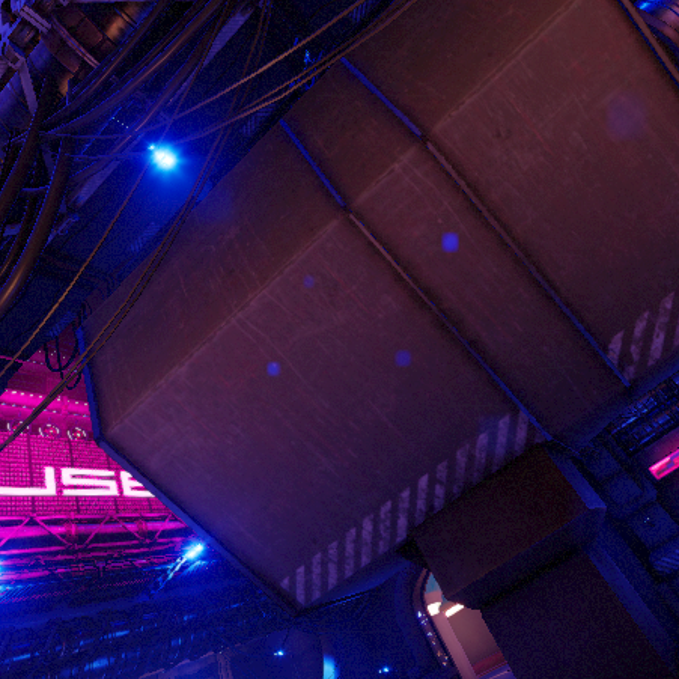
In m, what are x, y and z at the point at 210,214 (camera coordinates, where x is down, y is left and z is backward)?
(-2.28, 2.32, -8.63)

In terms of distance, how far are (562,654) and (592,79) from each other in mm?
8141

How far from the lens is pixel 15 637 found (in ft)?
56.7

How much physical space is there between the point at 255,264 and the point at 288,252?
660 millimetres

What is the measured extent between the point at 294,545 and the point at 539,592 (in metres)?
4.13

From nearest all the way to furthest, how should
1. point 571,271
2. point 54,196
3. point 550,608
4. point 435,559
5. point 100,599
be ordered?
point 54,196 → point 571,271 → point 550,608 → point 435,559 → point 100,599

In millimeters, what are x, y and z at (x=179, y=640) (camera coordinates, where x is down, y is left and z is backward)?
(13525, 7176, -22712)

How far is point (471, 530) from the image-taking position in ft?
26.4

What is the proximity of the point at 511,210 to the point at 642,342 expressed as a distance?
2.87 metres

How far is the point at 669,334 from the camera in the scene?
7088 millimetres

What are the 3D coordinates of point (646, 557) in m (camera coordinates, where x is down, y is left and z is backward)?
(12.92, -18.35, -29.07)

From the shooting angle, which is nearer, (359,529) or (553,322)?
(553,322)

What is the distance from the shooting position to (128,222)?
1475 cm

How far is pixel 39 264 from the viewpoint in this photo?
14.6m

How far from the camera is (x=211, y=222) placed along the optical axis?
8542 millimetres

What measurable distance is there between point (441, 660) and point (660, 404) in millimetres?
24840

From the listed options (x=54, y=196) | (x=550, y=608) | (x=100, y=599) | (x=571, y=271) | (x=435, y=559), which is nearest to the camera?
(x=54, y=196)

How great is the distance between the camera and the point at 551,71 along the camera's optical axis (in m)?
6.06

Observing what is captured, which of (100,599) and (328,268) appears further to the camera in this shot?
(100,599)

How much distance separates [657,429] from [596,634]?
1142 inches

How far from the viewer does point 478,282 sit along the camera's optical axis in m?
7.06

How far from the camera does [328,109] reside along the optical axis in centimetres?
769

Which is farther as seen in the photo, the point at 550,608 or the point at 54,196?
the point at 550,608
